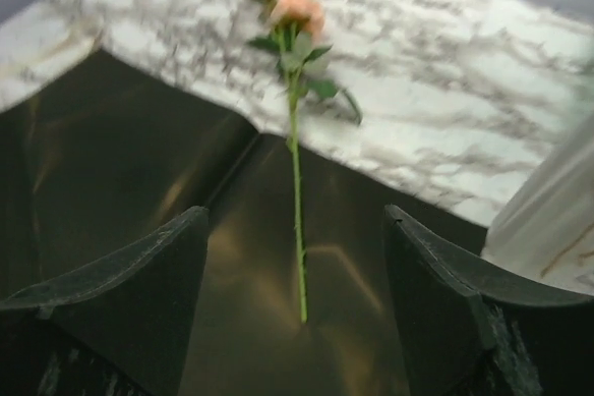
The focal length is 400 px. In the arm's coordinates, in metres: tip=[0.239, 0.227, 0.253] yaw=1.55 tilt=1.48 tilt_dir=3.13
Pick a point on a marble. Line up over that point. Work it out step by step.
Marble: at (471, 78)
Spot straight below the gripper: (314, 342)
Gap right in the picture: about 0.204 m
Gap up in the picture: about 0.304 m
Picture right, in the arm's axes = (cos(yaw), sin(yaw)) = (cos(1.55), sin(1.55)) = (0.021, 1.000)
Picture up, in the arm's axes = (-sin(yaw), cos(yaw)) = (-1.000, 0.021)
Move = gap right * picture right + gap up * picture up = 0.204 * (0.021, 1.000) + 0.304 * (-1.000, 0.021) = (-0.300, 0.210) m
New position = tip + move = (0.239, 0.227) + (-0.300, 0.210) = (-0.061, 0.437) m
Length of the move = sqrt((-0.300)^2 + 0.210^2) = 0.366 m
Already lined up (within 0.02 m)? 0.366 >= 0.02, so no
